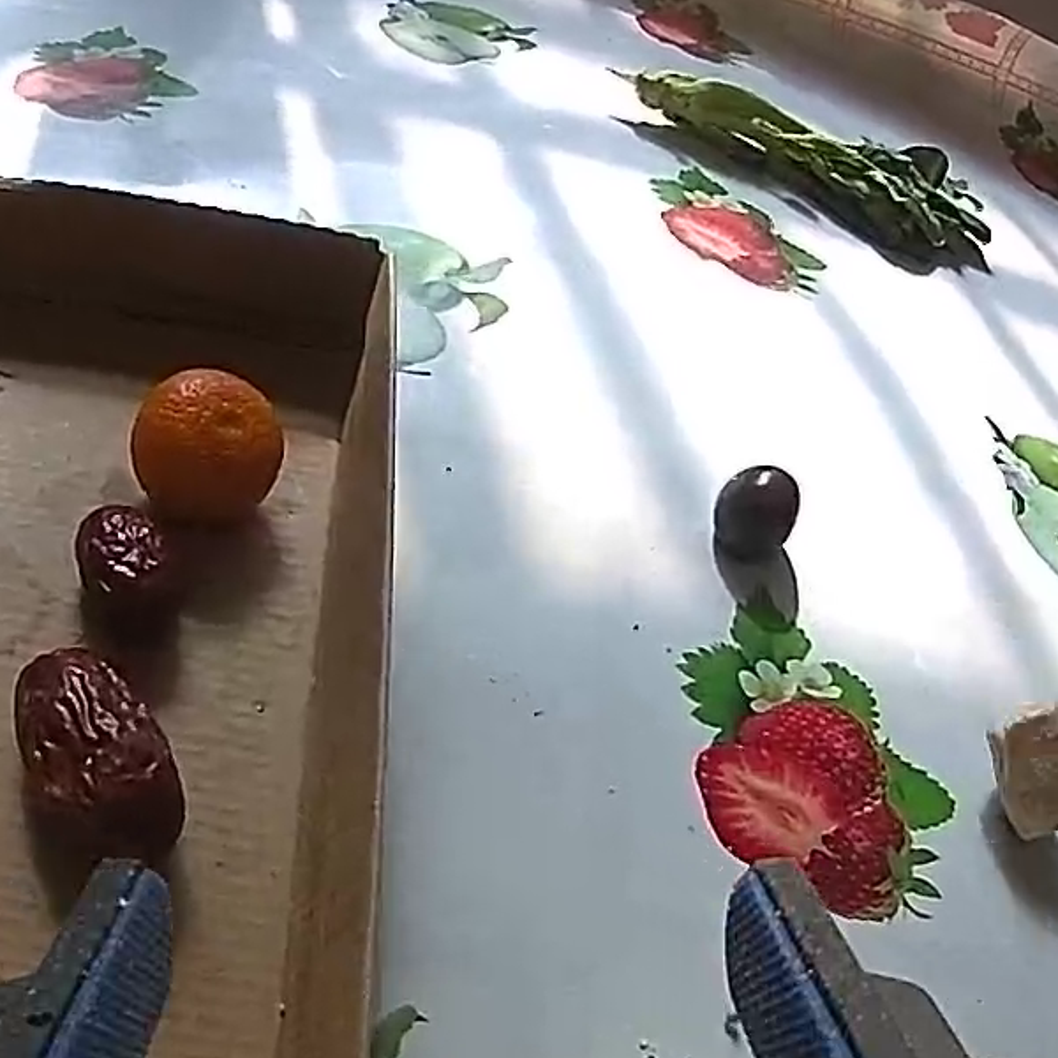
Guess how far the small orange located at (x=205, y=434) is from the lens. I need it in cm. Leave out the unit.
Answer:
22.9
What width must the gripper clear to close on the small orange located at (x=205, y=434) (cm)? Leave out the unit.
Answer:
3.4
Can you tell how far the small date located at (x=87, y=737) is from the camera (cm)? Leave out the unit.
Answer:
18.1
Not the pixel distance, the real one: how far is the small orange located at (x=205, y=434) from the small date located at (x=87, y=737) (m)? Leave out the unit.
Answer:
0.077
